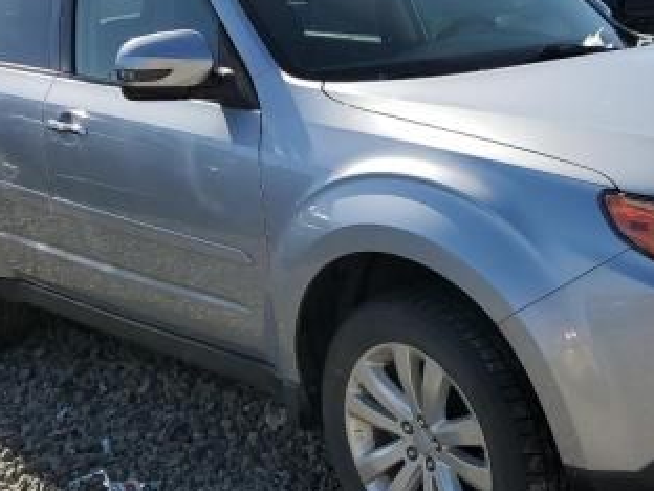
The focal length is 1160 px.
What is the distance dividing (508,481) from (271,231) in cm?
97

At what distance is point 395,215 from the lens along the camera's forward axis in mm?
2784

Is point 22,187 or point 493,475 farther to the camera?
point 22,187

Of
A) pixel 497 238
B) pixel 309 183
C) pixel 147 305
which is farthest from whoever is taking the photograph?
pixel 147 305

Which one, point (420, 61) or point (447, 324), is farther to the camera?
point (420, 61)

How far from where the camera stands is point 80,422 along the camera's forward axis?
14.3ft

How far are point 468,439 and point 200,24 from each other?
153 centimetres

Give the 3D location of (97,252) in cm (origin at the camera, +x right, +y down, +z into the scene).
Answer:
(-76, 2, 398)

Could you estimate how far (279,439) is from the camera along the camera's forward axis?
4009mm

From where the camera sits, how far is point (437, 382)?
112 inches

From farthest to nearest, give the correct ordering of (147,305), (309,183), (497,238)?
(147,305), (309,183), (497,238)

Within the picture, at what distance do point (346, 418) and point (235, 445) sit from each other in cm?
100

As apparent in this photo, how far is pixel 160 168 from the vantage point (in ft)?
11.6

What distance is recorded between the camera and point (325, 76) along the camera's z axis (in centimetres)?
323

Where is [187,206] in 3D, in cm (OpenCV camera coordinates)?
(-40, -11, 346)

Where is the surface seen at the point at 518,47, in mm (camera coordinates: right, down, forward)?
(594, -616, 3566)

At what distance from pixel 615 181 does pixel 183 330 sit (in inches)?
66.2

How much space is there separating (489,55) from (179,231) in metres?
1.06

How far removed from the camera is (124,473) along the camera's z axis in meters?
3.93

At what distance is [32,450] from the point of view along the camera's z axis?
165 inches

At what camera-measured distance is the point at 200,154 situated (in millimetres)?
3390

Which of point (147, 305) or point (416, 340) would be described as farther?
point (147, 305)

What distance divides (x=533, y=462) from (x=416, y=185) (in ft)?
2.31
